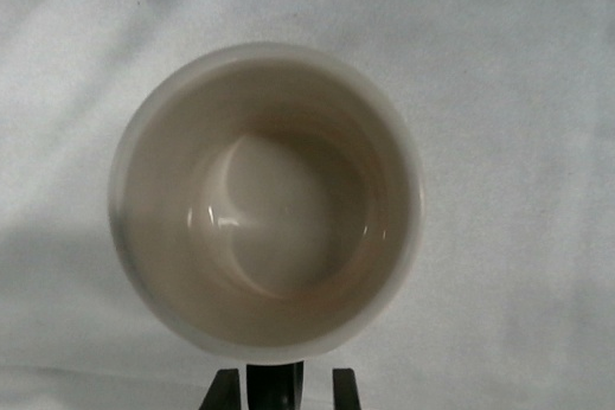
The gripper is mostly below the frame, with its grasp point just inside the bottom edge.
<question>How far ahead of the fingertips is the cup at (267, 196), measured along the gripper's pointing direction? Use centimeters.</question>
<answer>Roughly 6.5 centimeters.</answer>
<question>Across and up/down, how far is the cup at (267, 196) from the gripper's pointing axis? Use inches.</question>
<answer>It's 0.5 inches to the left and 2.6 inches up in the gripper's frame.</answer>
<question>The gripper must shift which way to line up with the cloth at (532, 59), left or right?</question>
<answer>Looks like right.</answer>
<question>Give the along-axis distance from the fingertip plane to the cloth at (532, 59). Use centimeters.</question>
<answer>That'd be 6.8 centimeters.</answer>
